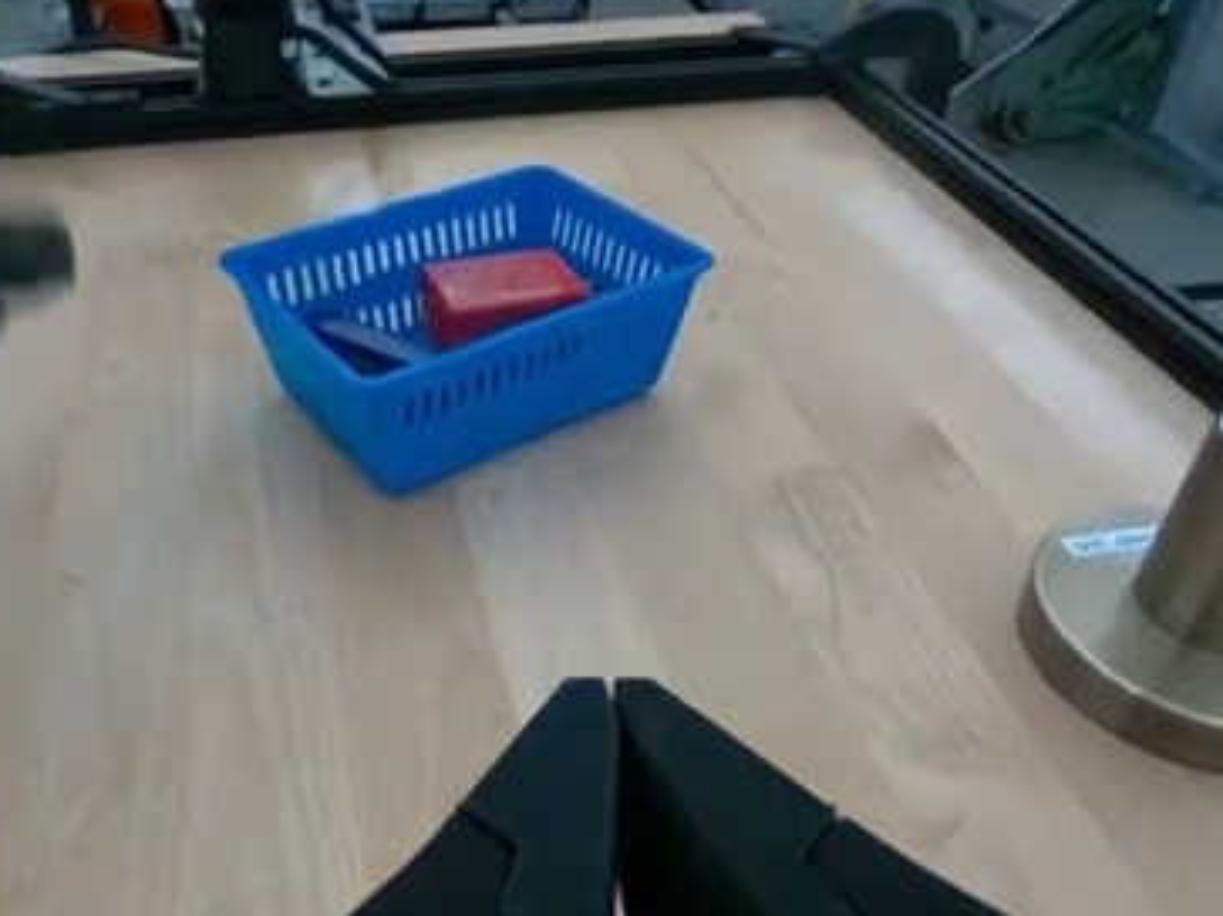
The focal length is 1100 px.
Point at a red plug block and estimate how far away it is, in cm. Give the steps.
Position in the image: (490, 291)
Edges: (426, 310), (566, 264)
Size in the image = √((566 − 426)² + (310 − 264)²) = 147 px
Real size ≈ 5.8 cm
Depth = focal length × real size / size in the image = 1100 × 5.8 / 147 = 43.4 cm
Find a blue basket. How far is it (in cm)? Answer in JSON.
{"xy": [432, 415], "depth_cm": 36.6}
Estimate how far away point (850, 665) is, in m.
0.324
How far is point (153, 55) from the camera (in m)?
0.718
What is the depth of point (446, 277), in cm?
41.5
